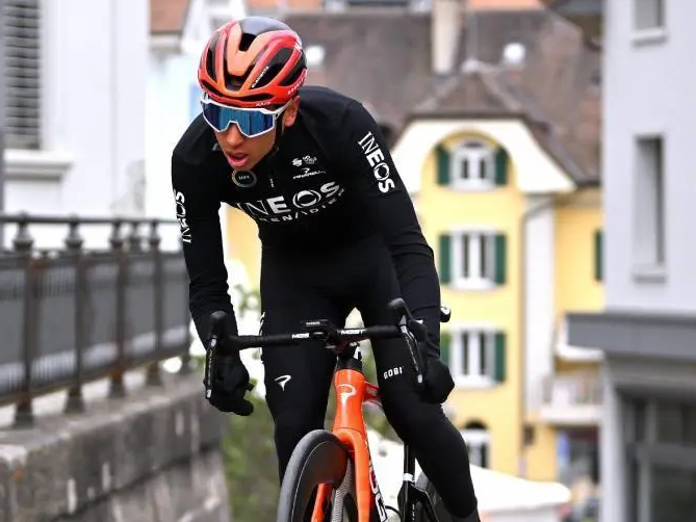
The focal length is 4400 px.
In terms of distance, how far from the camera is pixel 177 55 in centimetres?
7510

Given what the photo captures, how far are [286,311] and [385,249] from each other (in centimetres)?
42

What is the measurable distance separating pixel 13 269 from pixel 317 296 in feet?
31.4

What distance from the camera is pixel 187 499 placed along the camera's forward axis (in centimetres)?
3027

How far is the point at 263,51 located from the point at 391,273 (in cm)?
175

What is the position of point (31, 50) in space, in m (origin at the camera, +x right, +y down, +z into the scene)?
(-3.13, -2.08, 43.53)

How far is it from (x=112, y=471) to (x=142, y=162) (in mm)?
22541

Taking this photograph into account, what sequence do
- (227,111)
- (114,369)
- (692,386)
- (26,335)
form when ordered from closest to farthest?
(227,111) → (26,335) → (114,369) → (692,386)

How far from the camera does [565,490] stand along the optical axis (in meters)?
24.1

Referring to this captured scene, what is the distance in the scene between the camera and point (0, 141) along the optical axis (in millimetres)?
29752

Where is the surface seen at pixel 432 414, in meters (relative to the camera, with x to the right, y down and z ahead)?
(0.26, 0.47, 13.43)

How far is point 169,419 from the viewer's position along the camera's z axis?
2880cm

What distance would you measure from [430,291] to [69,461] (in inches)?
395

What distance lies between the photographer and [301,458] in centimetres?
1209

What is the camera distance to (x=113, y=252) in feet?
93.8

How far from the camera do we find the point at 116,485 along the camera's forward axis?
82.3 feet

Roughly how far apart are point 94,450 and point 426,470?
1029cm

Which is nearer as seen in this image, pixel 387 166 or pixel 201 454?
pixel 387 166

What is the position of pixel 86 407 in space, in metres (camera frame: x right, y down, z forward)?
(-1.56, 0.87, 26.21)

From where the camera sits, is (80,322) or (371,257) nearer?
(371,257)

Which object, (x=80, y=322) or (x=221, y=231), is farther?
(x=80, y=322)

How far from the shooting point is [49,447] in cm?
2187

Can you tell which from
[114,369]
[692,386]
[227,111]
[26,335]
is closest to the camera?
[227,111]
